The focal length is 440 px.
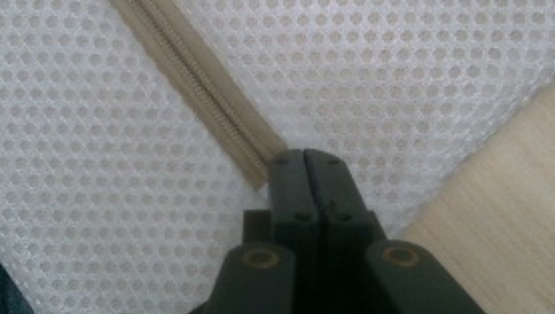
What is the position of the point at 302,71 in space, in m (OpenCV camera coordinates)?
(0.005, -0.019, 0.097)

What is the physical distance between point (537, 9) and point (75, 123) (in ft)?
0.34

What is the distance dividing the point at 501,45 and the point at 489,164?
2.5cm

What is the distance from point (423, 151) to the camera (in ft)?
0.31

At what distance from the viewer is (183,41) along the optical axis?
10.0 centimetres

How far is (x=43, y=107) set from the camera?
101 mm

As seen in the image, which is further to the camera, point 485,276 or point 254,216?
point 485,276

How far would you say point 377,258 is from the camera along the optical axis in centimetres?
6.7

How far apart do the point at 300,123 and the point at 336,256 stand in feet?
0.12

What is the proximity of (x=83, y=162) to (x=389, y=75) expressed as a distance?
0.07m

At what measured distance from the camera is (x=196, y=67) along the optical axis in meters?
0.10

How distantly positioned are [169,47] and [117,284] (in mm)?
56

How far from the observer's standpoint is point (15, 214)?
0.10m

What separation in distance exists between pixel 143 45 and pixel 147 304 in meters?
0.06

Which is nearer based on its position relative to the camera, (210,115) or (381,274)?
(381,274)

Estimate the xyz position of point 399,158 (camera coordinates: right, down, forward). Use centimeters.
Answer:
(2.6, 0.0, 9.4)

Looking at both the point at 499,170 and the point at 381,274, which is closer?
the point at 381,274

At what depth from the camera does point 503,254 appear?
0.351 ft

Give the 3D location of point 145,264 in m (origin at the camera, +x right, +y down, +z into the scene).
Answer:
(-0.030, 0.024, 0.098)

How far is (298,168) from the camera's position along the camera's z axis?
3.51 inches

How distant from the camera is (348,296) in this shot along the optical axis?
0.07 meters
